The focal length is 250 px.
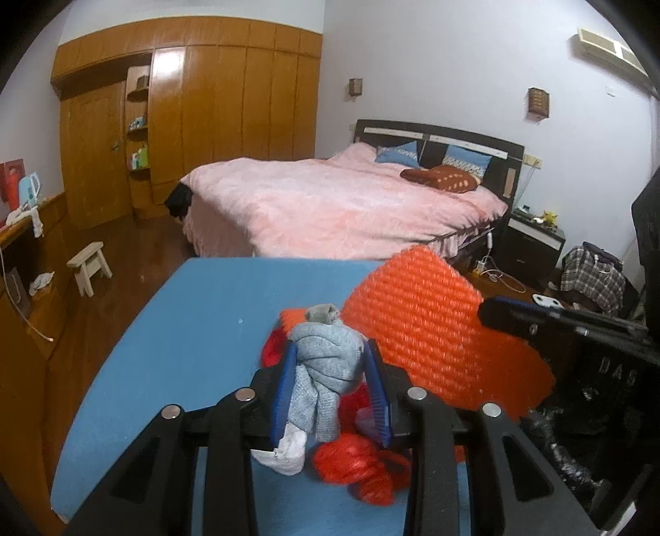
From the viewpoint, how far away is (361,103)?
8.206 feet

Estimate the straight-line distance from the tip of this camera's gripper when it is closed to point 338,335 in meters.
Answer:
0.014

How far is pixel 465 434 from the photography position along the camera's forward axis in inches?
2.35

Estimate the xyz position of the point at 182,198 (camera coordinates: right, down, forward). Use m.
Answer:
(-0.982, -0.546, 1.411)

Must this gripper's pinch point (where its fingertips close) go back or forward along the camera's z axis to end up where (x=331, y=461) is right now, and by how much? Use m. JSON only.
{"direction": "forward", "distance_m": 0.041}

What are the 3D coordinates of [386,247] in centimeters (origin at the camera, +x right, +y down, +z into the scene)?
(17.8, -10.7, 79.0)

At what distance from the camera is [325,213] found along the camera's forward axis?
29.20 inches

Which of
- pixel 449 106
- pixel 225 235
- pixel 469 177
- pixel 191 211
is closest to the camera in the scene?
pixel 225 235

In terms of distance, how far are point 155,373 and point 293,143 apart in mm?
3517

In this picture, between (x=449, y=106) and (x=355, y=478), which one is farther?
(x=449, y=106)

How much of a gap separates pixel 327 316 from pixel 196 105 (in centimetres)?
313.3

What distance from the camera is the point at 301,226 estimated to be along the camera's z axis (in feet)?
2.228

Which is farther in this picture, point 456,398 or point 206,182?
point 206,182

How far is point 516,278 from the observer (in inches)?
61.36

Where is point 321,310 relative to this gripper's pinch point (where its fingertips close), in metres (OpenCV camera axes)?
(-0.004, -0.019, 0.003)

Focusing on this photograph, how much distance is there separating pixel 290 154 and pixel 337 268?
322.9cm

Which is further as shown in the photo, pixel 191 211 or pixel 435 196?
pixel 191 211

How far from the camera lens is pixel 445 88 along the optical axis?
171.2cm

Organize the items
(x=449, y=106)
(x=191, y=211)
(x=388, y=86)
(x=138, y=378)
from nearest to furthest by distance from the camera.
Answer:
(x=138, y=378) < (x=191, y=211) < (x=449, y=106) < (x=388, y=86)

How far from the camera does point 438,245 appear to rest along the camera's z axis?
1069mm

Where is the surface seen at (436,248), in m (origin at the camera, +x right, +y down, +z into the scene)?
(0.478, -0.145, 1.062)

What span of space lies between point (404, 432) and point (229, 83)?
336.0cm

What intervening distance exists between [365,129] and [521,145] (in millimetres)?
1757

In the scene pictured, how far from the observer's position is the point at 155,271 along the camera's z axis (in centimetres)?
141.4

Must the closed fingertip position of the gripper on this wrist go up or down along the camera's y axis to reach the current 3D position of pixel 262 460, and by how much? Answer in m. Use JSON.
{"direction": "down", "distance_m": 0.125}

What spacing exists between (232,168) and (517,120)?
230.0cm

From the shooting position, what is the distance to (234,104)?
2.313 m
